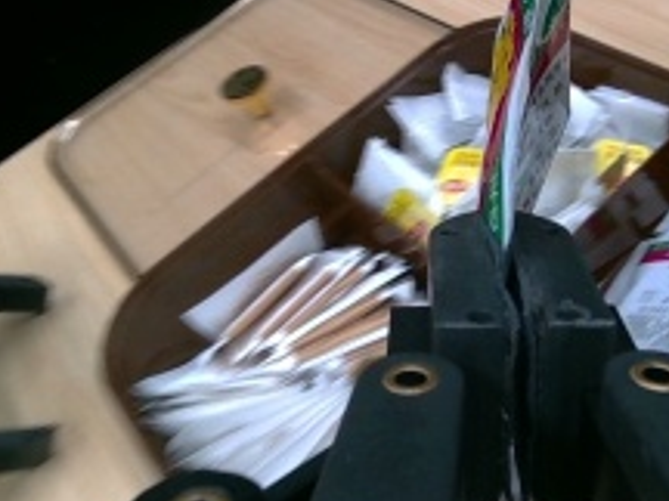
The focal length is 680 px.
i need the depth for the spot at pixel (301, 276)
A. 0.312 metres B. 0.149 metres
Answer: A. 0.312 metres
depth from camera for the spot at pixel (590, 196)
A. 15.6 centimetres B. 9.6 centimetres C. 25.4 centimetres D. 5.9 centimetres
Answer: C. 25.4 centimetres
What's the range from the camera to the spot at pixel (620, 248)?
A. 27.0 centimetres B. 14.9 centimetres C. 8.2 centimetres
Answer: A. 27.0 centimetres
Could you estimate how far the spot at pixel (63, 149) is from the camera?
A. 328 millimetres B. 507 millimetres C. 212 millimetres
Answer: B. 507 millimetres
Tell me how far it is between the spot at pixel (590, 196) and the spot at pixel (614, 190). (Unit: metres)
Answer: 0.010 metres
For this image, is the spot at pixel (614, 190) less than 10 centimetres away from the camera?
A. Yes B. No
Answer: B. No
